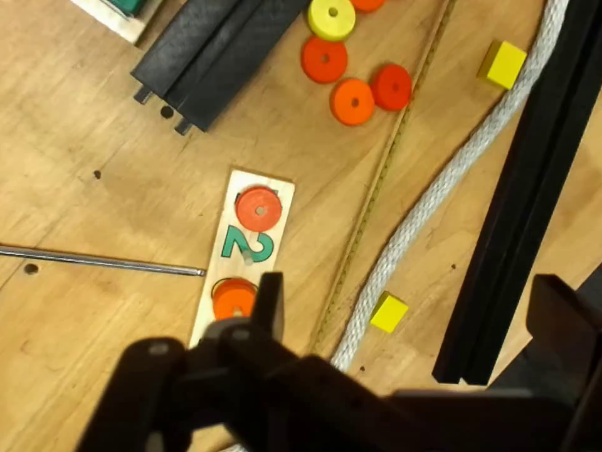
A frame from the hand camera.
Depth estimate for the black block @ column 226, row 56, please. Around 335 millimeters.
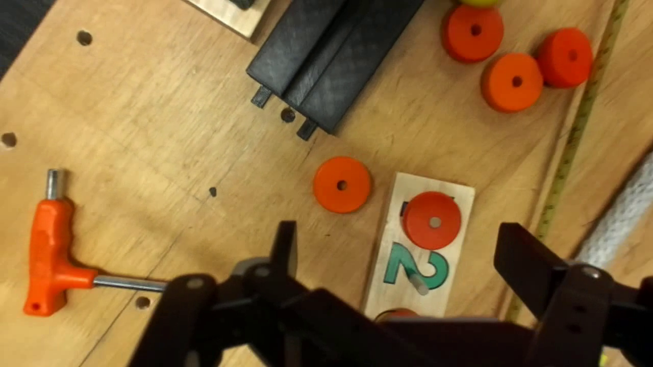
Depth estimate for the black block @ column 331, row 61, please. Around 225 millimeters.
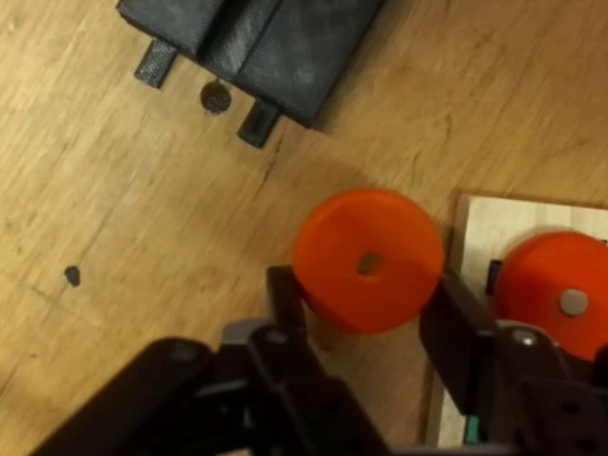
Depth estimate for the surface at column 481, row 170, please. Around 193 millimeters.
